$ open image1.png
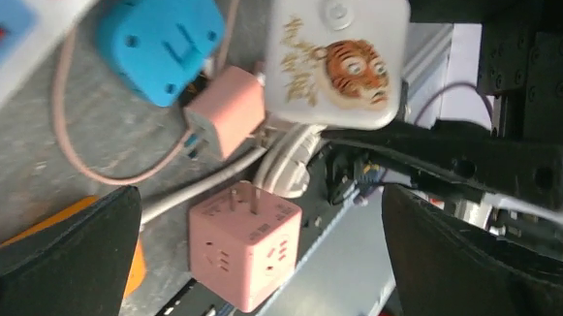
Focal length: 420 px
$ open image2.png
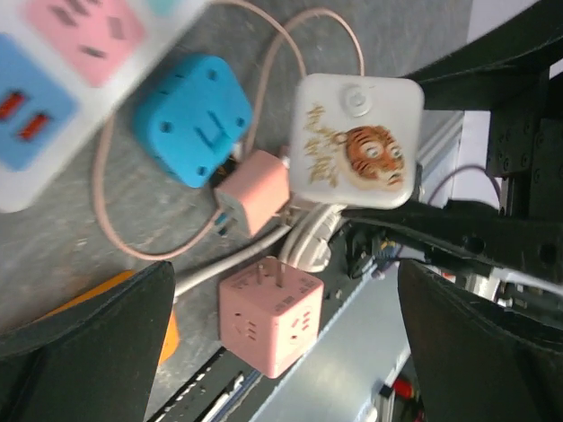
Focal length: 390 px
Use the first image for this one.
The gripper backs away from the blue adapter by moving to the right.
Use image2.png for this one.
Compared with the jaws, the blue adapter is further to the left in the image.
